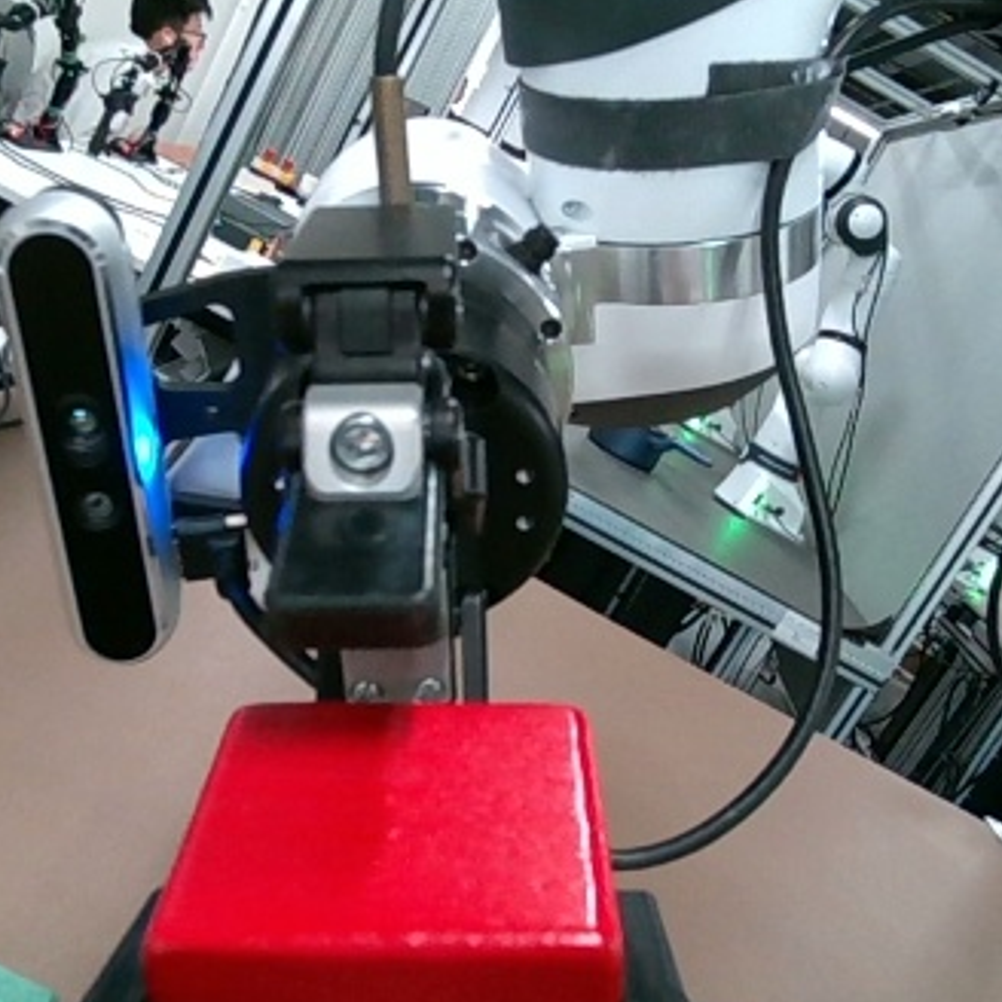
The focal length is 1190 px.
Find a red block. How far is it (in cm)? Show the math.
Pixel: (386, 936)
Endpoints: (145, 965), (621, 965)
Apparent size = 621 - 145 = 476 px
True size ≈ 4.9 cm
Distance = focal length · true size / apparent size = 1190 · 4.9 / 476 = 12.2 cm
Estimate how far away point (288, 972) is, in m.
0.120
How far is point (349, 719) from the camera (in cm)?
15.5
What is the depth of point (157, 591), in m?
0.230
